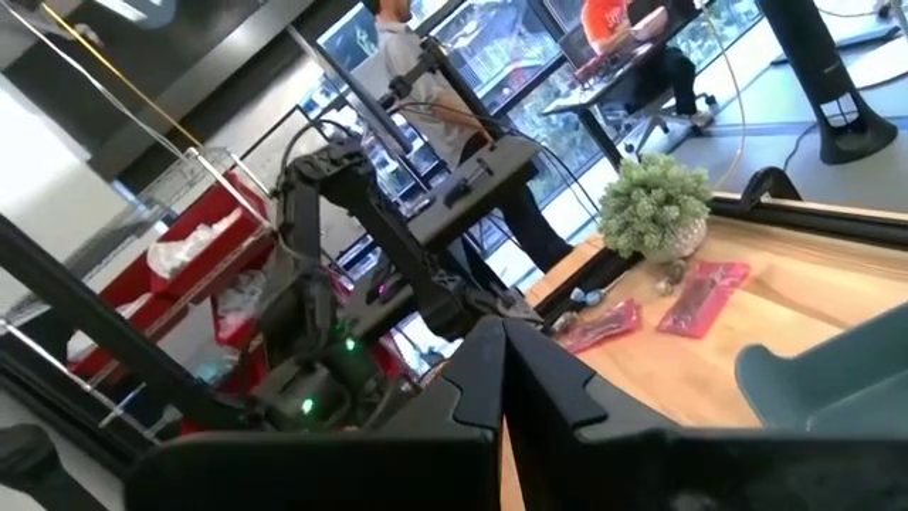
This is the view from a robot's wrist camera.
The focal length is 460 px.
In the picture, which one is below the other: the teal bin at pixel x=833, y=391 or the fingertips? the teal bin at pixel x=833, y=391
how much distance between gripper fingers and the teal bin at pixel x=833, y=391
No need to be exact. 361 mm
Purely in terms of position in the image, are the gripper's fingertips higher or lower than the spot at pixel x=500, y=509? higher
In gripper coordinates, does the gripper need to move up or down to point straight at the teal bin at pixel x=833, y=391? down
